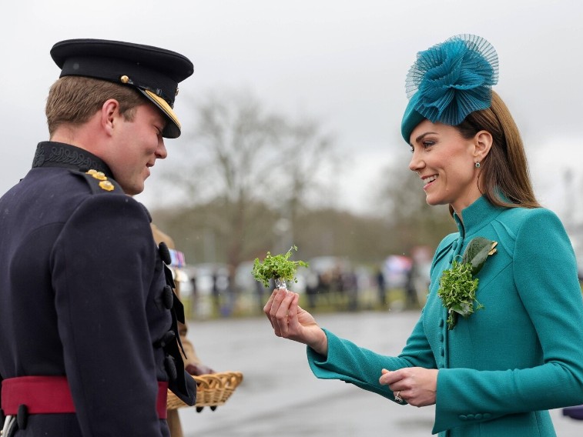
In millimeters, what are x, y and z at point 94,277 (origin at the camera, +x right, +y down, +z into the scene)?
(-491, 147, 2331)

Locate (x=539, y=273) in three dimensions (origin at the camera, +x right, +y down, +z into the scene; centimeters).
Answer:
(74, 16, 280)

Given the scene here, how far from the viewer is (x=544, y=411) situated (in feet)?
9.86

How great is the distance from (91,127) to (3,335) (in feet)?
2.08

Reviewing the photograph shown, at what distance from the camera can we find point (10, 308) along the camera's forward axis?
2489mm

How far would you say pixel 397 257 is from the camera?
44.3 metres

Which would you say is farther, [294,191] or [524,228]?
[294,191]

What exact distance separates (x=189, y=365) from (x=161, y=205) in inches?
1262

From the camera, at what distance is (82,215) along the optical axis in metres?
2.38

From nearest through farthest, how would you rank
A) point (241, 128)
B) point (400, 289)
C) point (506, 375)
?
point (506, 375)
point (241, 128)
point (400, 289)

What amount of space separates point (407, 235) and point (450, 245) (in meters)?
35.7

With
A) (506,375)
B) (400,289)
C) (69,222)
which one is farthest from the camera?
(400,289)

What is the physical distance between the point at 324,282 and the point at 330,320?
16.8 feet

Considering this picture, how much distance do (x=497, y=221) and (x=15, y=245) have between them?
1496 millimetres

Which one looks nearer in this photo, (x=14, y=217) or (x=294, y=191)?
(x=14, y=217)

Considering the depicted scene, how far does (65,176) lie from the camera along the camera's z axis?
8.53 ft

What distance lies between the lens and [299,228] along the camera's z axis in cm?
3741

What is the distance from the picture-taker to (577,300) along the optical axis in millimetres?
2807

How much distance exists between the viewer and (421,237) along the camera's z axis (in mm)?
38581

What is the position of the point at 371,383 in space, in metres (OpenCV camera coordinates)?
(0.27, 0.57, 3.22)

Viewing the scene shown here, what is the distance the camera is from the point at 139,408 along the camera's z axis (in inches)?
92.7

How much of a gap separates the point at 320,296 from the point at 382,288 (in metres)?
3.56
